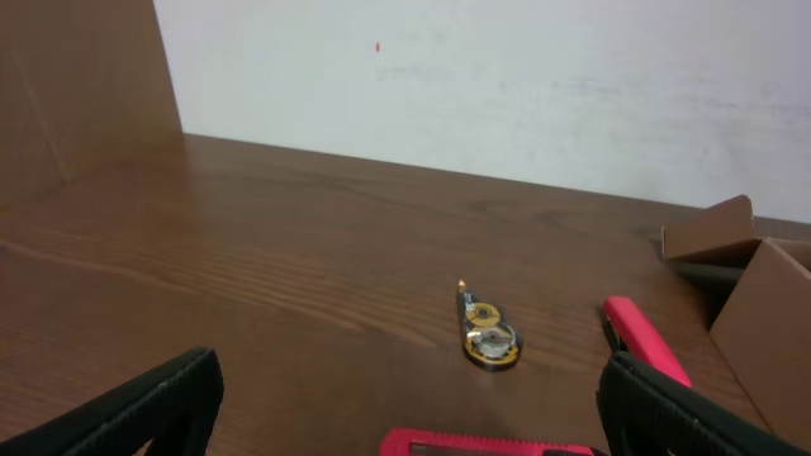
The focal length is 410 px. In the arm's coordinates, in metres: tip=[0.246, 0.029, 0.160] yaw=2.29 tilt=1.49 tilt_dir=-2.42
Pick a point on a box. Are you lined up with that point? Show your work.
Box: pixel (762, 327)
Going straight down, the gripper lands: below the picture
Error right in the picture ≈ 0.263 m
Error up in the picture ≈ 0.155 m
Picture right, in the arm's axes = (cos(yaw), sin(yaw)) = (cos(2.29), sin(2.29)) = (-0.659, 0.752)
Picture up, in the arm's axes = (-sin(yaw), cos(yaw)) = (-0.752, -0.659)
Move = error right * picture right + error up * picture up = 0.263 * (-0.659, 0.752) + 0.155 * (-0.752, -0.659) = (-0.290, 0.096) m
New position = tip + move = (0.246, 0.029) + (-0.290, 0.096) = (-0.044, 0.125) m
Distance to move = sqrt((-0.290)^2 + 0.096^2) = 0.305 m
Lined up (within 0.02 m)? 0.305 >= 0.02, so no
